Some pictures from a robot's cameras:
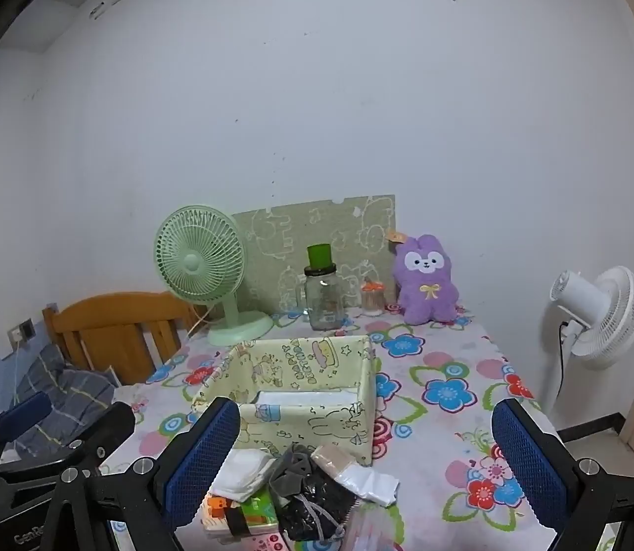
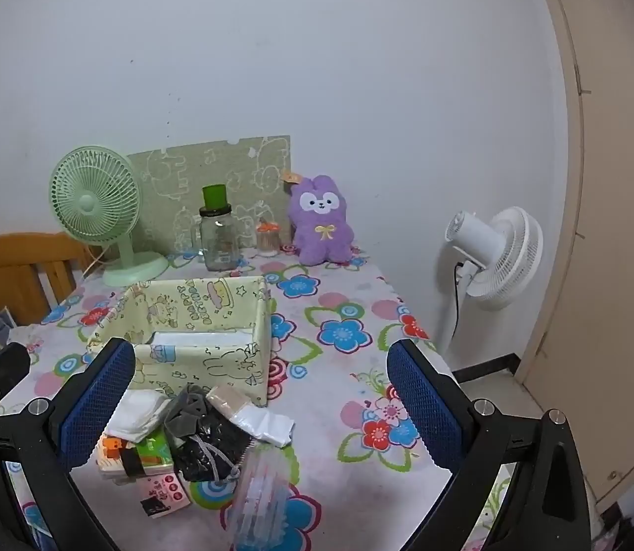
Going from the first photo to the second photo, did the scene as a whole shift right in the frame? no
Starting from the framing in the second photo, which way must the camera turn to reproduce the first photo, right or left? left
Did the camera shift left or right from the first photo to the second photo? right
